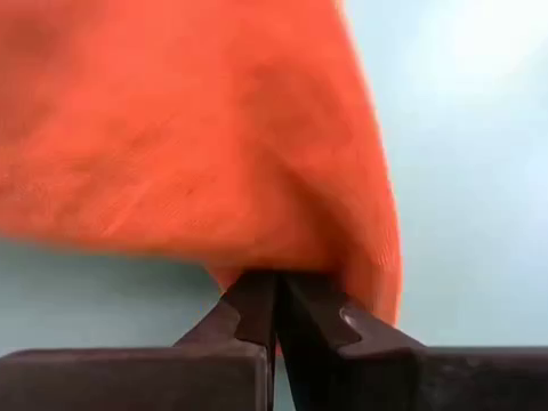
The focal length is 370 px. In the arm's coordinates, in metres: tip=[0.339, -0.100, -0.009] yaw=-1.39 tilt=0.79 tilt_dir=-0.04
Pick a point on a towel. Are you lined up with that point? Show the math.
Towel: at (156, 136)
Spot straight below the gripper: (273, 272)
Offset right in the picture ≈ -0.037 m
Offset up in the picture ≈ 0.035 m
Picture right, in the arm's axes = (cos(yaw), sin(yaw)) = (cos(-1.39), sin(-1.39)) = (0.180, -0.984)
Picture up, in the arm's axes = (-sin(yaw), cos(yaw)) = (0.984, 0.180)
Move = offset right * picture right + offset up * picture up = -0.037 * (0.180, -0.984) + 0.035 * (0.984, 0.180) = (0.028, 0.043) m
Target = tip + move = (0.339, -0.100) + (0.028, 0.043) = (0.367, -0.057) m
Length of the move = sqrt(0.028^2 + 0.043^2) = 0.051 m
Lined up (within 0.02 m)? 0.051 >= 0.02, so no
